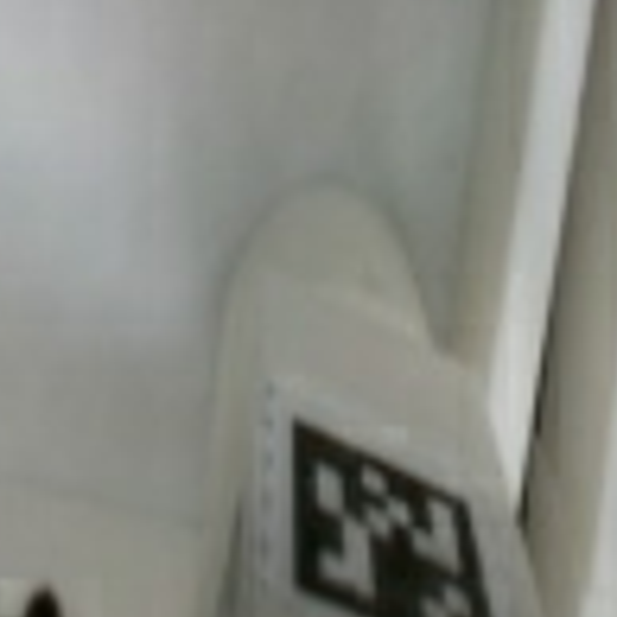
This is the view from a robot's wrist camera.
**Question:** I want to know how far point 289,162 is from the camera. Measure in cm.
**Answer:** 15.0 centimetres.

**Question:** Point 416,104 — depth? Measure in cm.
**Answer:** 14.9 centimetres.

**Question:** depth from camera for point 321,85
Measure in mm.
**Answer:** 148 millimetres.

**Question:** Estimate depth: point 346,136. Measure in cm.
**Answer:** 15.0 centimetres.

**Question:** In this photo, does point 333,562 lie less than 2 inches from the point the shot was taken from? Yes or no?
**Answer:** No.

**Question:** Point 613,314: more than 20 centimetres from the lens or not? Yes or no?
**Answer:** No.

